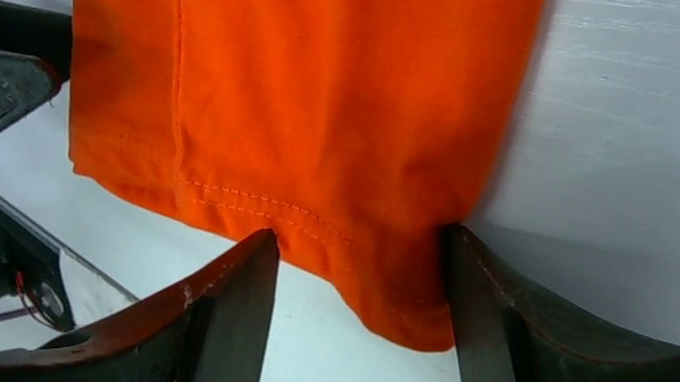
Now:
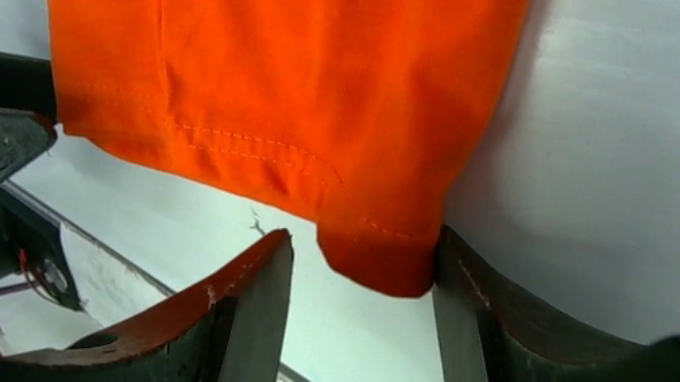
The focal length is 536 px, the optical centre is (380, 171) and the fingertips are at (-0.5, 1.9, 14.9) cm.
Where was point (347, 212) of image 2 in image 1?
[350, 270]
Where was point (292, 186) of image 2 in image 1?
[293, 242]
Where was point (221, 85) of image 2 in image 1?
[232, 148]
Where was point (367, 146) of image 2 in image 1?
[368, 212]
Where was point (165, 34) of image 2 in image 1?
[181, 99]
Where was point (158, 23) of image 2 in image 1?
[176, 89]
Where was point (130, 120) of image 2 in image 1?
[143, 171]
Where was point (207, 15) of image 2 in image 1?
[221, 86]
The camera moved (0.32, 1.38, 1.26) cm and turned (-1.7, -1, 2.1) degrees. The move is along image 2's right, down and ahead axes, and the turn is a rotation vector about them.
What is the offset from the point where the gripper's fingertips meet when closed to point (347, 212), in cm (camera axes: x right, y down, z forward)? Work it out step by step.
Same point in image 1: (350, 270)
Lens distortion: small
Corrected for the turn = (350, 270) rotated by (1.7, 1, -2.1) degrees = (363, 254)
Shift in y = 254 - 212 = 42 px
Pixels from centre = 254 - 171 = 83 px
Depth = (focal length * move down - pixels from centre * move ahead) / shift = (536 * 1.38 - 83 * 1.26) / 42 = (739.68 - 104.58) / 42 = 635.1 / 42 = 15.1 cm
Right of the camera = (x - centre x) * depth / focal length = (347 - 380) * 15.1 / 536 = -0.9 cm
Down from the camera = (y - centre y) * depth / focal length = (212 - 171) * 15.1 / 536 = 1.2 cm
Offset = (right, down, depth) - fingertips = (-0.9, 1.2, 15.1) - (-0.5, 1.9, 14.9) = (-0.4, -0.7, 0.2) cm
Between the fingers? maybe
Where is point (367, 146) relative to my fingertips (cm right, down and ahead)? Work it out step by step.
Same point in image 1: (368, 212)
Lens distortion: small
Corrected for the turn = (368, 212) rotated by (1.7, 1, -2.1) degrees = (379, 196)
Shift in y = 196 - 146 = 50 px
Pixels from centre = 196 - 171 = 25 px
Depth = (focal length * move down - pixels from centre * move ahead) / shift = (536 * 1.38 - 25 * 1.26) / 50 = (739.68 - 31.5) / 50 = 708.18 / 50 = 14.2 cm
Right of the camera = (x - centre x) * depth / focal length = (367 - 380) * 14.2 / 536 = -0.3 cm
Down from the camera = (y - centre y) * depth / focal length = (146 - 171) * 14.2 / 536 = -0.7 cm
Offset = (right, down, depth) - fingertips = (-0.3, -0.7, 14.2) - (-0.5, 1.9, 14.9) = (0.2, -2.6, -0.7) cm
Between the fingers? no
